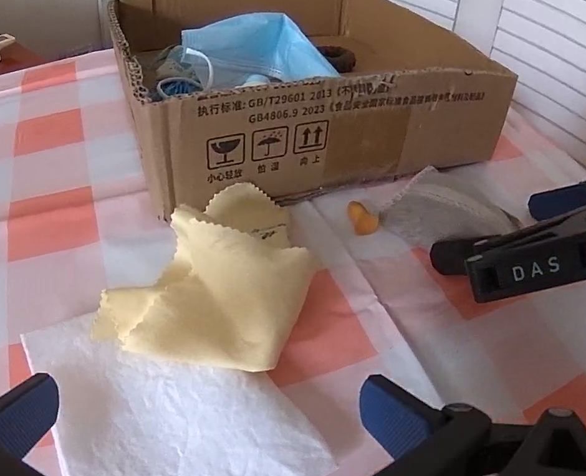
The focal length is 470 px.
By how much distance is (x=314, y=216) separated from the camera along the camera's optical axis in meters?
0.275

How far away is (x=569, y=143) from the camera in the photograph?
46.1 centimetres

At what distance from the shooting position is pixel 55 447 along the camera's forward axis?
6.19 inches

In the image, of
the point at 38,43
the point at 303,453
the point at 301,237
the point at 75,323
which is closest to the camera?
the point at 303,453

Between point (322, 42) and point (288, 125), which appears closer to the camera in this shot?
point (288, 125)

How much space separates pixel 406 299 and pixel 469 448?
0.519ft

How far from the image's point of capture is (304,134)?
24.8 cm

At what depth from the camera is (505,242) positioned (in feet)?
0.649

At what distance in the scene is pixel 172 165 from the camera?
22.8cm

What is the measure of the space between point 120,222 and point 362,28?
33.9 centimetres

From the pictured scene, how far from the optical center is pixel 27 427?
96 millimetres

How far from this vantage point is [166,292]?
19.1 cm

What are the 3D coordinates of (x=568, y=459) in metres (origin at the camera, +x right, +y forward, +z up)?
(0.060, 0.076, -0.044)

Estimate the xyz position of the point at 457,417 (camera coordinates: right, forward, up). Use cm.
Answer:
(3.8, 9.3, -3.9)

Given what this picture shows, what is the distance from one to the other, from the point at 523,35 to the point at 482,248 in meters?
0.370

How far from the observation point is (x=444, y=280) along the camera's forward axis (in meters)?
0.249

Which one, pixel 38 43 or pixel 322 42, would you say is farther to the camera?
pixel 38 43

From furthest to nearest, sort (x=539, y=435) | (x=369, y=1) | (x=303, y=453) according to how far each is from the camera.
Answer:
(x=369, y=1)
(x=303, y=453)
(x=539, y=435)

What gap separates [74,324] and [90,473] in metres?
0.071

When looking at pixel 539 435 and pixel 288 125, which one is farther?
pixel 288 125

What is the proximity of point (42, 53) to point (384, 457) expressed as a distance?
1053 millimetres

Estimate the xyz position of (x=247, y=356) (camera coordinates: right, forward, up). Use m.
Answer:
(-0.018, 0.183, -0.048)

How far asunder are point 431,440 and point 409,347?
133 millimetres
